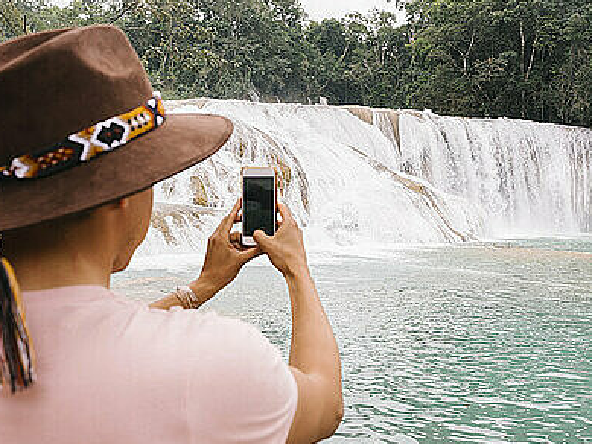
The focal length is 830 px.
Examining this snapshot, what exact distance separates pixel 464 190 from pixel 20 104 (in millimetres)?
22233

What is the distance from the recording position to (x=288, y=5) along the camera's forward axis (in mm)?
48133

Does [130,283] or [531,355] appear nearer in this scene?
[531,355]

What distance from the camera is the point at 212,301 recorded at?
7.43m

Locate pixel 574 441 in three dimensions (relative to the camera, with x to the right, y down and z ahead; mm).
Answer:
(1218, 961, 3711)

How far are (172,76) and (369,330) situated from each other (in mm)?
29846

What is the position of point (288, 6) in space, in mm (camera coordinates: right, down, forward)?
(-445, -12585, 48260)

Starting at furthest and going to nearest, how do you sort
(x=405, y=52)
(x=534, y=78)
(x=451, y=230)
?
(x=405, y=52) → (x=534, y=78) → (x=451, y=230)

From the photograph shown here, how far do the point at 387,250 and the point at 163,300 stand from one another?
38.7ft

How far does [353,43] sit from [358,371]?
149ft

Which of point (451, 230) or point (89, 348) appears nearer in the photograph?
point (89, 348)

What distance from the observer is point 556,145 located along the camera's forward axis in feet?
80.1

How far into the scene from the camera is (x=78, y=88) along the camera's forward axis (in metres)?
1.03

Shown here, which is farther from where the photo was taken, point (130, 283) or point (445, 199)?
point (445, 199)

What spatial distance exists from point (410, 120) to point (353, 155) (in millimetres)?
5388

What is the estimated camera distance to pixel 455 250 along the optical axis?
44.6ft

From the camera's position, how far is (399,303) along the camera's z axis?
751 centimetres

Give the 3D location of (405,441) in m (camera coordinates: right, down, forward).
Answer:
(0.47, 0.95, 3.65)

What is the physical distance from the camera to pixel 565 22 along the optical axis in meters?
29.2

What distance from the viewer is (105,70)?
3.44 ft

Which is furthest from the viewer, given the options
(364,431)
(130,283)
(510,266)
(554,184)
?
(554,184)

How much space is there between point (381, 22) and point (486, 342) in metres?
43.6

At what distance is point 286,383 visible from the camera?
1011 mm
